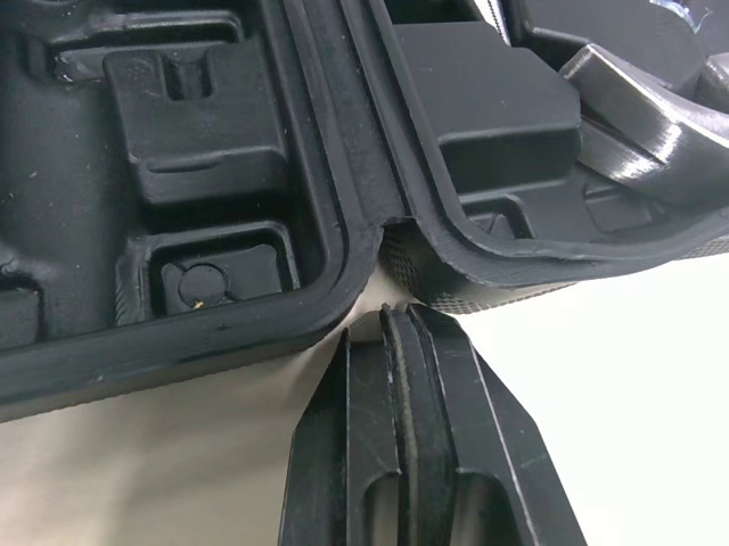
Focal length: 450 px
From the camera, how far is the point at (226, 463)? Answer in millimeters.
Roughly 86 mm from the viewpoint.

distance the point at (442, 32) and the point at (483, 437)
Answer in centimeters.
Estimated: 8.6 cm.

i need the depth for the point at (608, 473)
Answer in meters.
Approximately 0.096 m.

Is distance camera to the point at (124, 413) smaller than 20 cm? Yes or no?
yes

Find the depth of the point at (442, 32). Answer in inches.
3.9 in, roughly.

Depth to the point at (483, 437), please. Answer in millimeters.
Approximately 60 mm.

